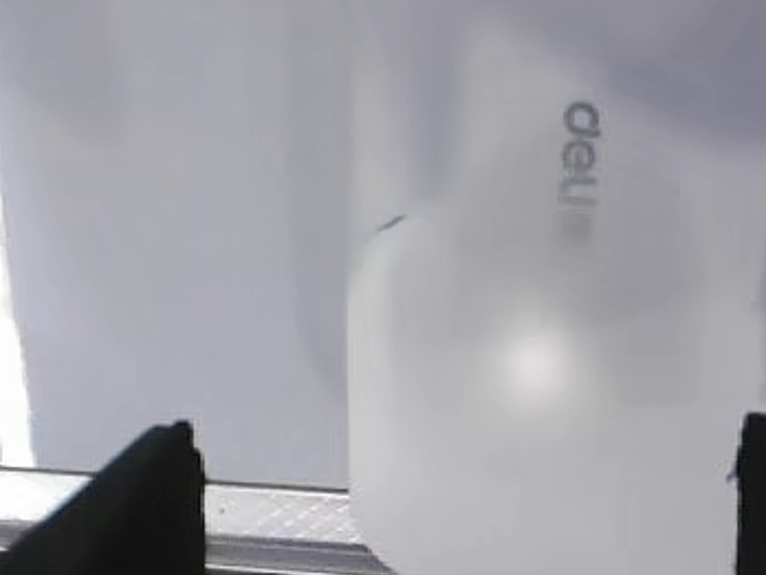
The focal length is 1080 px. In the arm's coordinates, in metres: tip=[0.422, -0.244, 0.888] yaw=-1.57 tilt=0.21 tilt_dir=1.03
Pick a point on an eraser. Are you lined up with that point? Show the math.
Eraser: at (566, 344)
Where the gripper would land: (497, 378)
Error right in the picture ≈ 0.009 m
Error up in the picture ≈ 0.006 m
Picture right, in the arm's axes = (cos(yaw), sin(yaw)) = (cos(-1.57), sin(-1.57)) = (0.001, -1.000)
Picture up, in the arm's axes = (-sin(yaw), cos(yaw)) = (1.000, 0.001)
Move = error right * picture right + error up * picture up = 0.009 * (0.001, -1.000) + 0.006 * (1.000, 0.001) = (0.006, -0.009) m
Goal = tip + move = (0.422, -0.244) + (0.006, -0.009) = (0.428, -0.253) m
Length of the move = sqrt(0.006^2 + (-0.009)^2) = 0.011 m
Lined up (within 0.02 m)? 0.011 < 0.02, so yes
